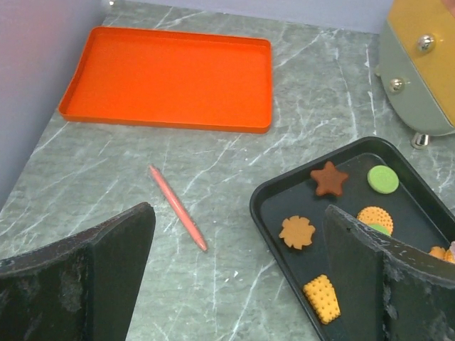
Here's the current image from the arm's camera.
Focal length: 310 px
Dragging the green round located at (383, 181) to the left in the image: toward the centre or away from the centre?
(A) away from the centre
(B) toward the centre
B
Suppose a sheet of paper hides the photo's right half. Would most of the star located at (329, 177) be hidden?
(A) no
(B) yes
B
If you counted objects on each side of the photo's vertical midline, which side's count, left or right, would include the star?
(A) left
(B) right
B
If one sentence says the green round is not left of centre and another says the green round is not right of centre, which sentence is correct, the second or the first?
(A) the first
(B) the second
A
